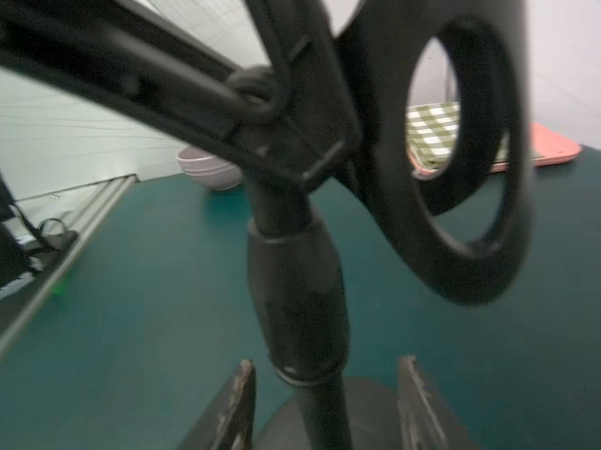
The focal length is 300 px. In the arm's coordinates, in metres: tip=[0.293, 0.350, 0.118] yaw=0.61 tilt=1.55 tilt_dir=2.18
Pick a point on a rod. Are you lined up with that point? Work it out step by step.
Rod: pixel (297, 288)
Where the gripper would land if lowered straight down: (321, 377)
Offset right in the image ≈ -0.002 m
Offset up in the image ≈ -0.008 m (measured parallel to the ground, though from here the point appears above the landing spot)
Image right, in the arm's axes = (cos(yaw), sin(yaw)) = (cos(0.61), sin(0.61)) = (0.820, 0.573)
Image up, in the arm's axes = (-sin(yaw), cos(yaw)) = (-0.573, 0.820)
Move = offset right × image right + offset up × image up = -0.002 × (0.820, 0.573) + (-0.008) × (-0.573, 0.820) = (0.003, -0.008) m
New position = tip + move = (0.293, 0.350) + (0.003, -0.008) = (0.296, 0.342) m
Distance to move = √(0.003² + (-0.008)²) = 0.009 m
Lined up (within 0.02 m)? 0.009 < 0.02, so yes
